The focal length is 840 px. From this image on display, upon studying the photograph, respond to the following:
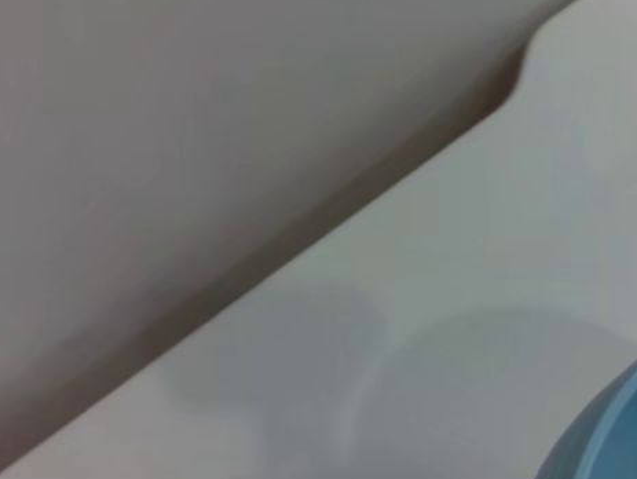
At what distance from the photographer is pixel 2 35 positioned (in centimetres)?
22.9

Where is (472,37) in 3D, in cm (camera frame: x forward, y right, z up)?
(41.7, 7.6, 10.0)

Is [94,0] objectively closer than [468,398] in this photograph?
Yes

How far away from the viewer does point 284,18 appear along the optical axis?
306 millimetres

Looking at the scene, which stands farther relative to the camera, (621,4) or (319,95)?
(621,4)

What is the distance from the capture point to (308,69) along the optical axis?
13.39 inches

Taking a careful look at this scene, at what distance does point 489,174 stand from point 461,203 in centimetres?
2.1

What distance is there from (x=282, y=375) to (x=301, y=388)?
10 mm

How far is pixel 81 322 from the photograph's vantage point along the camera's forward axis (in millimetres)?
359

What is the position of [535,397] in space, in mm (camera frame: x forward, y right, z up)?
(352, 90, -65)

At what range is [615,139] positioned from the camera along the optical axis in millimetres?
412

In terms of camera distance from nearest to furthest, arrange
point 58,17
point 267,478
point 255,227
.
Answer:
point 58,17 → point 267,478 → point 255,227

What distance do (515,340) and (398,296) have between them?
0.174ft

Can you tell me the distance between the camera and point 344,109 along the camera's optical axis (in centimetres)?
38.2

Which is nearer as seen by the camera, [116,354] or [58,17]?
[58,17]

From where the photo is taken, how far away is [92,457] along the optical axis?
34.7cm

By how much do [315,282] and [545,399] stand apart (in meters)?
0.109

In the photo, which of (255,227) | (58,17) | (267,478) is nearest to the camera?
(58,17)

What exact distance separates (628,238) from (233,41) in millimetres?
205

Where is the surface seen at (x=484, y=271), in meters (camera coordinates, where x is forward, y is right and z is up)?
(0.381, 0.075, -0.015)

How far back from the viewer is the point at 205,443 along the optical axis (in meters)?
0.348

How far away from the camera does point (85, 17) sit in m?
0.244

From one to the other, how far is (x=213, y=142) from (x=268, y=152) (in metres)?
0.038
